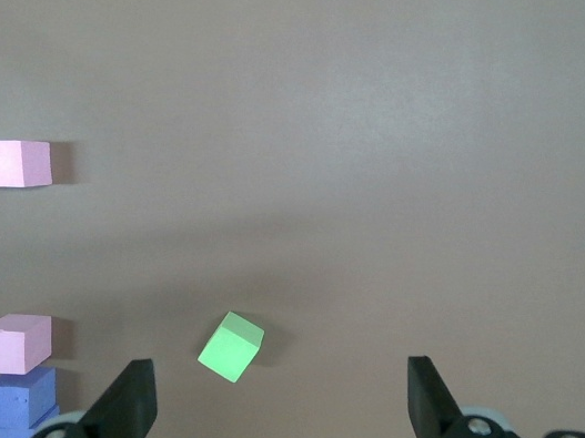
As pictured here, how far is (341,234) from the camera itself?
1.980 feet

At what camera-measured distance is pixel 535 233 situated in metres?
0.59

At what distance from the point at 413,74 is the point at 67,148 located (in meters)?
0.49

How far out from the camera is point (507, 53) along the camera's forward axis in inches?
21.88

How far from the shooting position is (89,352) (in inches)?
25.59

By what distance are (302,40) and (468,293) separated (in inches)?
16.64

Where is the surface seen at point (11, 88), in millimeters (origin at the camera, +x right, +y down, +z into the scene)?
(-387, -181, 600)

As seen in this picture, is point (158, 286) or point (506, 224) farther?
point (158, 286)

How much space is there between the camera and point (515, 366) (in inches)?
24.30

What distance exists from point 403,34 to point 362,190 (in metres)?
0.21

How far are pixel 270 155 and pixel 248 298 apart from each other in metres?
0.21

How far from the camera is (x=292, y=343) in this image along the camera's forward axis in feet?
2.07

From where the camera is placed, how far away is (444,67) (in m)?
0.56

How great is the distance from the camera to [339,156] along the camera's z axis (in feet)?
1.93

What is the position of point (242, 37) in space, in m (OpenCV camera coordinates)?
(-0.067, -0.245, 0.573)

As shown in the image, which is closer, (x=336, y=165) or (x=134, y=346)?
(x=336, y=165)

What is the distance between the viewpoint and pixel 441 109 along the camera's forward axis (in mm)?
571

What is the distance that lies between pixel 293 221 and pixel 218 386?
0.27 metres

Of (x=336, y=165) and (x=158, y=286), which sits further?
(x=158, y=286)

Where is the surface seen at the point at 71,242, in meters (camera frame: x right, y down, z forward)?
(-0.315, 0.033, 0.625)

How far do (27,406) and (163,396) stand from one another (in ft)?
0.57
